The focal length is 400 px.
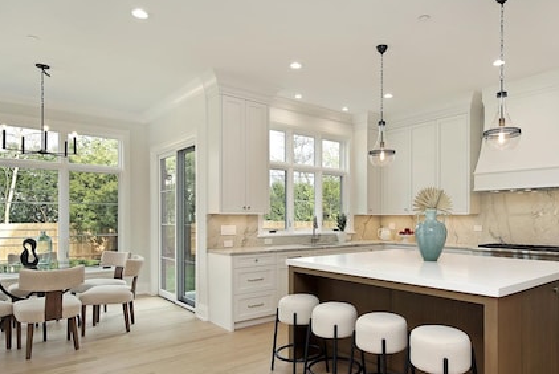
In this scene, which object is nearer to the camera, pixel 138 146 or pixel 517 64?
pixel 517 64

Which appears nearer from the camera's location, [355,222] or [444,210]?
[444,210]

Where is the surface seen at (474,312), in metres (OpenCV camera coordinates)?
(1.26, 0.81, 2.38)

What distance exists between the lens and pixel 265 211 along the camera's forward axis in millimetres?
5243

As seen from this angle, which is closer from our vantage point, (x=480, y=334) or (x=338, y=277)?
(x=480, y=334)

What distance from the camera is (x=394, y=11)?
3.24m

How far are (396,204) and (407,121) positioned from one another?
1.30m

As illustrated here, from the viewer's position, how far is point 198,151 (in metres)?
5.29

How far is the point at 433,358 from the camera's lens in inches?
79.7

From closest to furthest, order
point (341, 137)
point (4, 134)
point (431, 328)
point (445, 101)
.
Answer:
point (431, 328), point (4, 134), point (445, 101), point (341, 137)

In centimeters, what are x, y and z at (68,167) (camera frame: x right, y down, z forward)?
(-307, -25, 638)

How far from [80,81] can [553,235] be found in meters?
6.12

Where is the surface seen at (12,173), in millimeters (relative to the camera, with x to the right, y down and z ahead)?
(-3607, -156, 6014)

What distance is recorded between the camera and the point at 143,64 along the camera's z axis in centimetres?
469

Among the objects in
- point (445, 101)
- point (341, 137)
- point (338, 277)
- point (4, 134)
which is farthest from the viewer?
point (341, 137)

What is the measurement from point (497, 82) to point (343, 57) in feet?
6.76

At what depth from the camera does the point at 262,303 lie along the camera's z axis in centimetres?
479

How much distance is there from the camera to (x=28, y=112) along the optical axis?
20.2 ft

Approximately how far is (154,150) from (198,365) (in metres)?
4.06

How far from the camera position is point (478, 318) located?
2353mm

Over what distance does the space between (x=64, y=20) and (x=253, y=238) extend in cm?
304

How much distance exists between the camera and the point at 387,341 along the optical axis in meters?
2.33

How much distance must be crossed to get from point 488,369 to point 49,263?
4.25 meters
